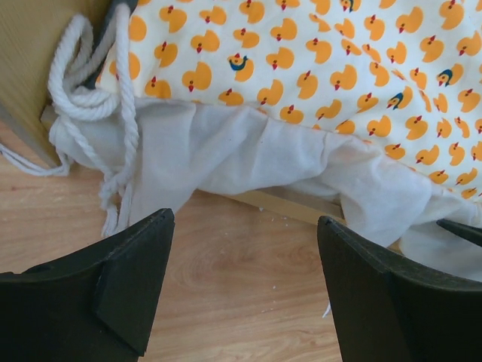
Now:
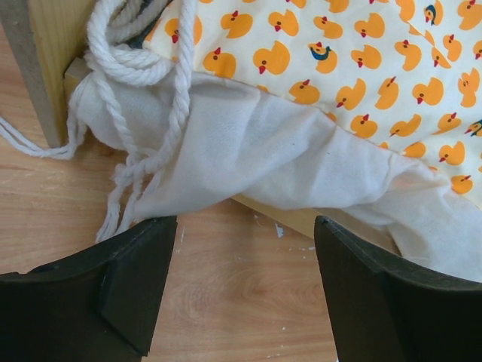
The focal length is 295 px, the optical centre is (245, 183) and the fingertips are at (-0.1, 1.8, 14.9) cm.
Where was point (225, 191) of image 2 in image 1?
[184, 189]
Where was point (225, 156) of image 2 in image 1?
[178, 161]
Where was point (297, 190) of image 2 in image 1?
[241, 177]
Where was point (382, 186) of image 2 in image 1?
[320, 162]
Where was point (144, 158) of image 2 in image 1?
[115, 174]
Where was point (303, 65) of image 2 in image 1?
[224, 77]
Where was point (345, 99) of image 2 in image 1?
[265, 98]
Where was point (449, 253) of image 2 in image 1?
[380, 214]
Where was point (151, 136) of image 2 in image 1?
[117, 155]
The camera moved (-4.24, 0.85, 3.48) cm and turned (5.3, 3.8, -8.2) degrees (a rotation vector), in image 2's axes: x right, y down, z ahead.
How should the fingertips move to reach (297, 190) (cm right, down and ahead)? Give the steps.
In image 1: (241, 177)
Lens distortion: small
Corrected for the turn = (241, 177) rotated by (-5.3, -3.8, 8.2) degrees = (220, 202)
Parallax in x = 220 - 297 = -77 px
Pixels from centre = 220 - 245 = -25 px
Depth = (focal length * move right - pixels from centre * move ahead) / parallax = (295 * (-4.24) - (-25) * 3.48) / (-77) = (-1250.8 - (-87)) / (-77) = -1163.8 / (-77) = 15.1 cm
Right of the camera = (x - centre x) * depth / focal length = (297 - 245) * 15.1 / 295 = 2.7 cm
Down from the camera = (y - centre y) * depth / focal length = (190 - 183) * 15.1 / 295 = 0.4 cm
Offset = (right, down, depth) - fingertips = (2.7, 0.4, 15.1) - (-0.1, 1.8, 14.9) = (2.8, -1.4, 0.2) cm
Between the fingers? maybe
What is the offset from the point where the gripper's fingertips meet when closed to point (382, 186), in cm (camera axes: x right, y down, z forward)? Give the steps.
In image 1: (320, 162)
Lens distortion: small
Corrected for the turn = (320, 162) rotated by (-5.3, -3.8, 8.2) degrees = (300, 199)
Parallax in x = 300 - 382 = -82 px
Pixels from centre = 300 - 245 = 55 px
Depth = (focal length * move right - pixels from centre * move ahead) / parallax = (295 * (-4.24) - 55 * 3.48) / (-82) = (-1250.8 - 191.4) / (-82) = -1442.2 / (-82) = 17.6 cm
Right of the camera = (x - centre x) * depth / focal length = (382 - 245) * 17.6 / 295 = 8.2 cm
Down from the camera = (y - centre y) * depth / focal length = (186 - 183) * 17.6 / 295 = 0.2 cm
Offset = (right, down, depth) - fingertips = (8.2, 0.2, 17.6) - (-0.1, 1.8, 14.9) = (8.3, -1.6, 2.7) cm
Between the fingers? no
